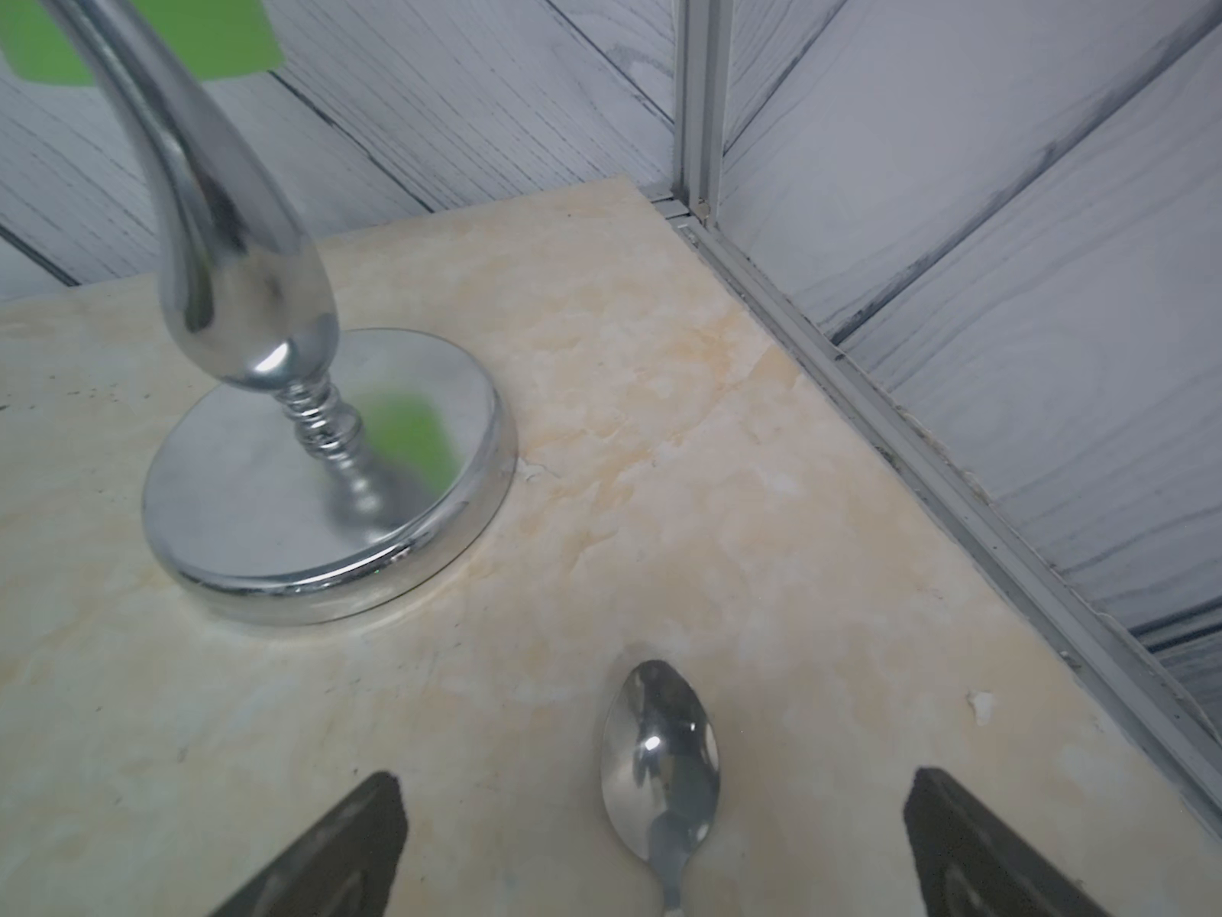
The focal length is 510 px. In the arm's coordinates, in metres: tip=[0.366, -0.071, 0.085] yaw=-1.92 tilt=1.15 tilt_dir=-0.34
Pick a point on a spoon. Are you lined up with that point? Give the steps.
Spoon: pixel (660, 762)
Where the gripper would land if it went straight down: (661, 829)
Error right in the picture: about 0.000 m
Error up in the picture: about 0.015 m
Picture right, in the arm's axes = (cos(yaw), sin(yaw)) = (cos(-1.92), sin(-1.92)) = (-0.342, -0.940)
Picture up, in the arm's axes = (-sin(yaw), cos(yaw)) = (0.940, -0.342)
Move = error right * picture right + error up * picture up = 0.000 * (-0.342, -0.940) + 0.015 * (0.940, -0.342) = (0.014, -0.005) m
New position = tip + move = (0.366, -0.071) + (0.014, -0.005) = (0.380, -0.076) m
Distance to move = sqrt(0.014^2 + (-0.005)^2) = 0.015 m
Lined up (within 0.02 m)? 0.015 < 0.02, so yes
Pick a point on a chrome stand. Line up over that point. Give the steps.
Chrome stand: pixel (313, 508)
Where the gripper would land if it went straight down: (661, 829)
Error right in the picture: about -0.132 m
Error up in the picture: about 0.093 m
Picture right, in the arm's axes = (cos(yaw), sin(yaw)) = (cos(-1.92), sin(-1.92)) = (-0.342, -0.940)
Picture up, in the arm's axes = (-sin(yaw), cos(yaw)) = (0.940, -0.342)
Move = error right * picture right + error up * picture up = -0.132 * (-0.342, -0.940) + 0.093 * (0.940, -0.342) = (0.133, 0.092) m
New position = tip + move = (0.366, -0.071) + (0.133, 0.092) = (0.499, 0.021) m
Distance to move = sqrt(0.133^2 + 0.092^2) = 0.162 m
Already lined up (within 0.02 m)? 0.162 >= 0.02, so no
